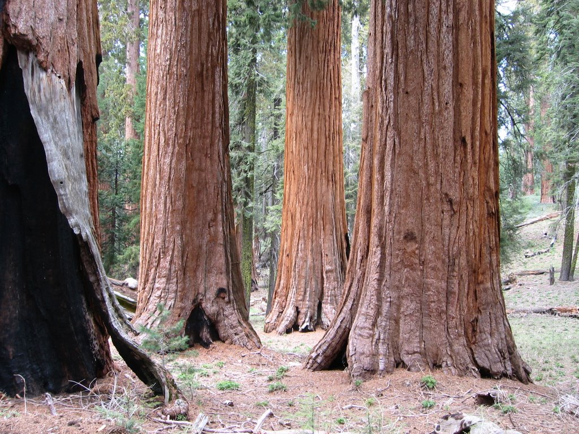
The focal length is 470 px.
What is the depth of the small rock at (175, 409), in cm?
309.4
